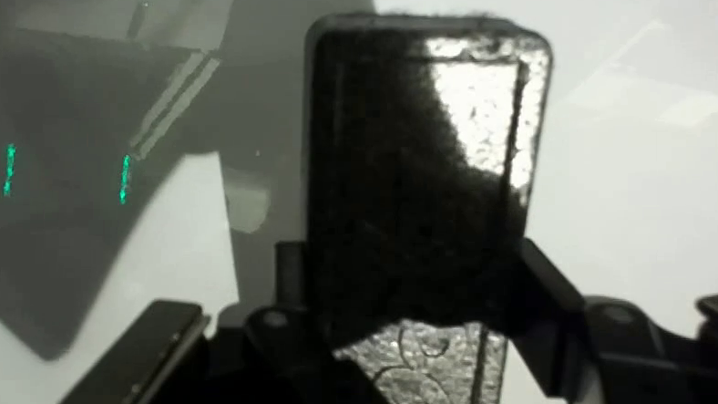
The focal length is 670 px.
In this picture, how far from the camera is pixel [424, 240]? Round it.
6 inches
Tell me the distance from the viewpoint to pixel [610, 337]. Round it.
5 inches
Measure pixel [557, 362] to pixel [400, 120], straight line. Round it.
2 inches
How far into the scene is pixel [280, 284], counting from the camera? Round it.
5 inches
